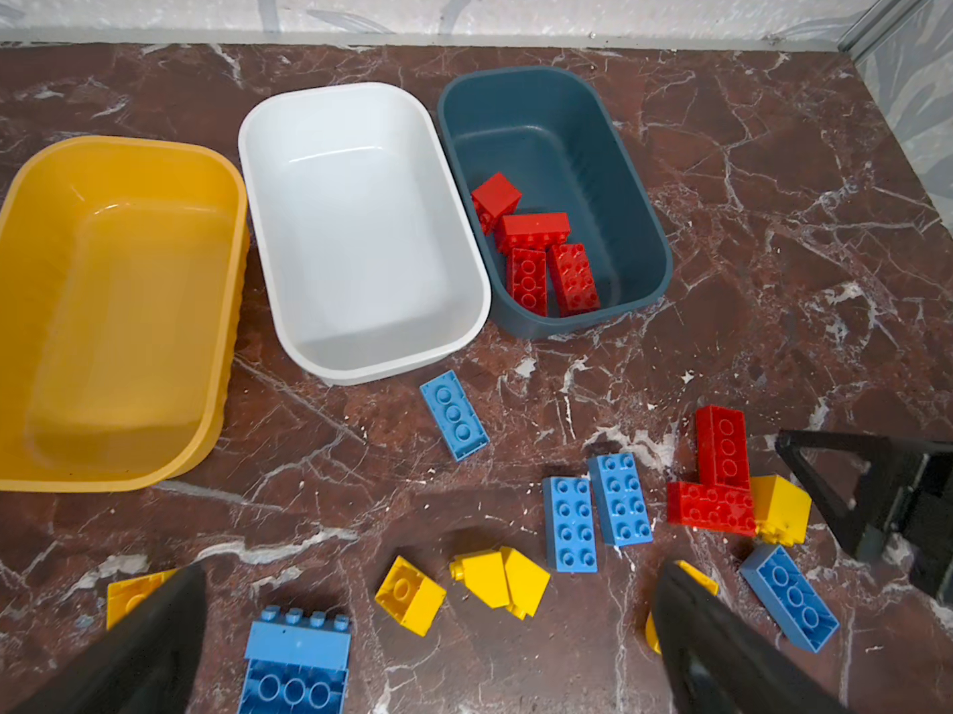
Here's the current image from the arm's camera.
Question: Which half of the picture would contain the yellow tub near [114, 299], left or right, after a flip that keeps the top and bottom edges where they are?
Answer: right

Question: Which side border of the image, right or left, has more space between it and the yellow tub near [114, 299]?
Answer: right

